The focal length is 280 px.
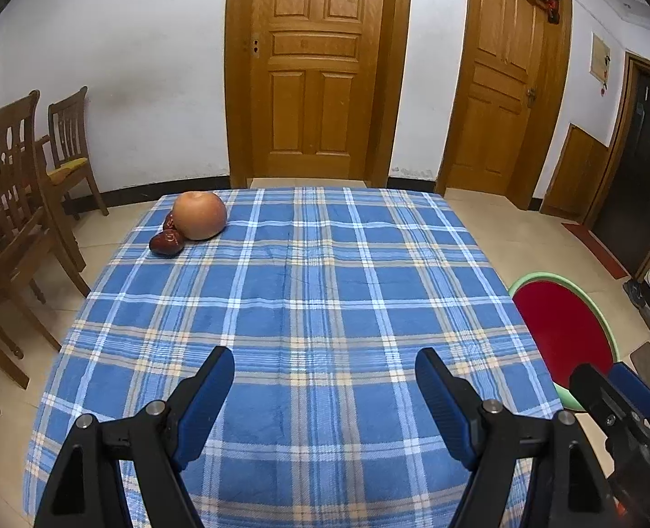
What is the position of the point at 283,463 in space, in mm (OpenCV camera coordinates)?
(-30, 141, 161)

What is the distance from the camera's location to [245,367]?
223 millimetres

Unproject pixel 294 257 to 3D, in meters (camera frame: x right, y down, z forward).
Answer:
(-0.036, -0.008, 0.339)

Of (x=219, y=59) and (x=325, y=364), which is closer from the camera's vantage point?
(x=325, y=364)

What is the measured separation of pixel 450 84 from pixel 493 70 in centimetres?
53.8

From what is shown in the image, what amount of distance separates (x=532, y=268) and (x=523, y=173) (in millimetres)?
1028

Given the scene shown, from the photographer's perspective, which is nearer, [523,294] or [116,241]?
[523,294]

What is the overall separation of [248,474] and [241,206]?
0.378 metres

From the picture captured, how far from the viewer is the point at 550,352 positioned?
1.300ft

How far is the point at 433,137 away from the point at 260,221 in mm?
1540

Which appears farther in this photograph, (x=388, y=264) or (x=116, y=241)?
(x=116, y=241)

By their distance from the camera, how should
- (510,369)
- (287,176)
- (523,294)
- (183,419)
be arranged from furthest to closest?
(287,176) → (523,294) → (510,369) → (183,419)

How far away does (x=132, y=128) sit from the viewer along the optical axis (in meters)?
1.248

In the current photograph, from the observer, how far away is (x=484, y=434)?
0.059 m

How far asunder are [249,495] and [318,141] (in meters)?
1.853

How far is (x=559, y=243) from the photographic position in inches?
61.61

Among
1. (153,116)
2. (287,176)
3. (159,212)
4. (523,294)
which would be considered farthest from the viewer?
(287,176)

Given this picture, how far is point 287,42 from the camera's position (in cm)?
127.3

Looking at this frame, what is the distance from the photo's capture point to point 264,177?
1.848 meters

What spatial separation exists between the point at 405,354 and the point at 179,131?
1678 millimetres

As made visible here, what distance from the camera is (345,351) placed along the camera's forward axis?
0.242 meters

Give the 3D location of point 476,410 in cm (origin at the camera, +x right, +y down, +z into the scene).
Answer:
(4.6, 4.4, 6.7)

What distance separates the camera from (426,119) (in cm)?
144.3
